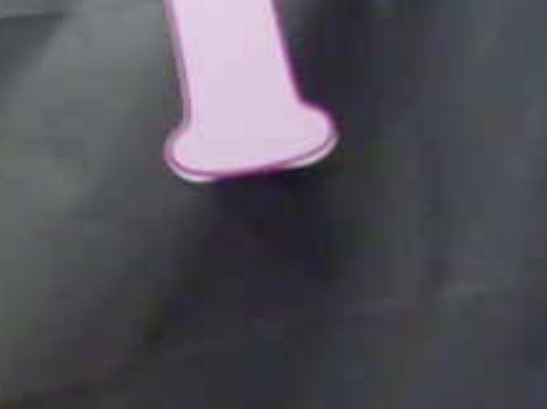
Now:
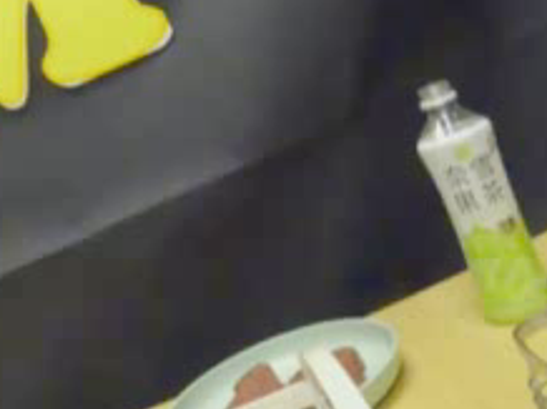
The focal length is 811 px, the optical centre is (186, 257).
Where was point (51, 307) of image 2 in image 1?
out of view
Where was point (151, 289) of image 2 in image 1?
out of view
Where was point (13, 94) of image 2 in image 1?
out of view
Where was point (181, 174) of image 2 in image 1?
out of view
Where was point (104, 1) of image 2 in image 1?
out of view
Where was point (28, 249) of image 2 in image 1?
out of view
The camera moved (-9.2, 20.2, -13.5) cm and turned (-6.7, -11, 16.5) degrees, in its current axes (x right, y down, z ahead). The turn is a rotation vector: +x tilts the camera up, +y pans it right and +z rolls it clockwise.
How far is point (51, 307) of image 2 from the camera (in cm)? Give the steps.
Match in image 1: out of view, so can't triangulate
Depth ~ 87.6 cm
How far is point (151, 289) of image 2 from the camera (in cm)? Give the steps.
Match in image 1: out of view, so can't triangulate
Depth ~ 88.0 cm
